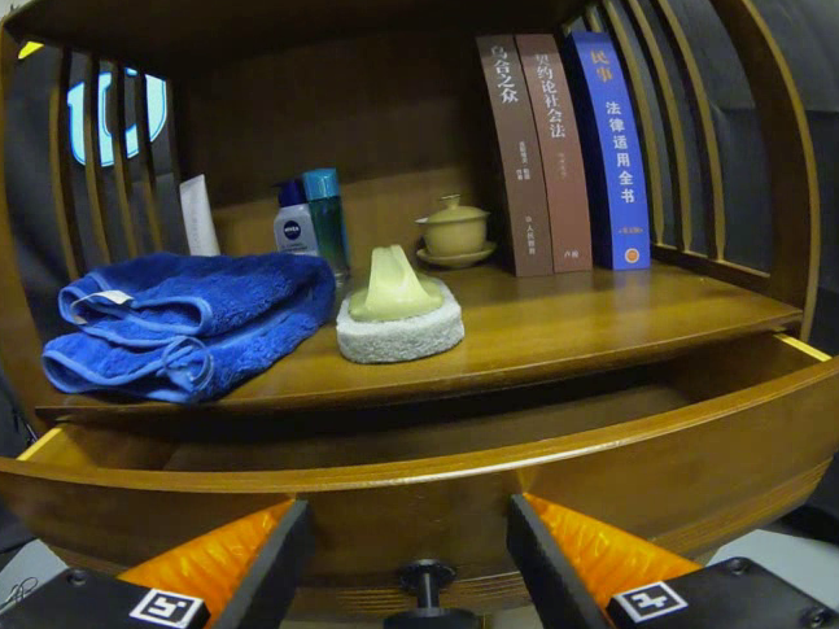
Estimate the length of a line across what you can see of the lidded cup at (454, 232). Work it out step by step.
Physical span ~ 6.8 cm
Opposite edges: (420, 232), (486, 232)
Span in the image = 486 - 420 = 66 px
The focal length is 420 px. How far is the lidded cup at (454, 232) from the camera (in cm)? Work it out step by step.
Distance = focal length * physical span / span in the image = 420 * 6.8 / 66 = 43.3 cm
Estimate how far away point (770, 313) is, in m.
0.196
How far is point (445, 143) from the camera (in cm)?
46.5
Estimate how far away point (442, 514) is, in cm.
12.9
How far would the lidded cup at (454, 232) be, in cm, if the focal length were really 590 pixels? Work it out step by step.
Distance = focal length * physical span / span in the image = 590 * 6.8 / 66 = 60.8 cm
